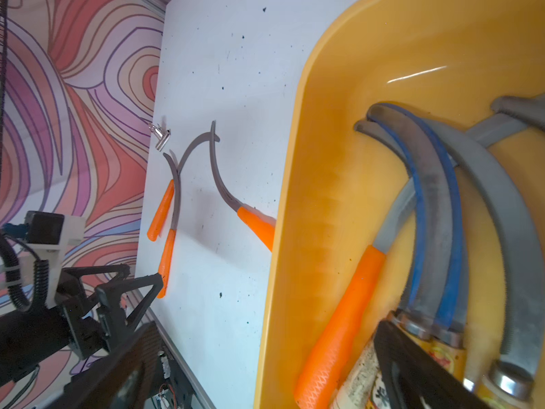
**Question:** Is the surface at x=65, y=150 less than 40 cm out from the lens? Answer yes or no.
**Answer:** No.

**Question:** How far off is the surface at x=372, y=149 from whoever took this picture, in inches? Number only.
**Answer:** 8.0

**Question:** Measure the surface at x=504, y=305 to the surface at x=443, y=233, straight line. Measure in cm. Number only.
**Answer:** 5.1

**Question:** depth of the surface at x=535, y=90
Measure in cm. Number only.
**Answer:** 13.9

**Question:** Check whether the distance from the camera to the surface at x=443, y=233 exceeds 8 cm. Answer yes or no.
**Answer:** Yes.

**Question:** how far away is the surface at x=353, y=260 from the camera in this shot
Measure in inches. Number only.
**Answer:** 8.2

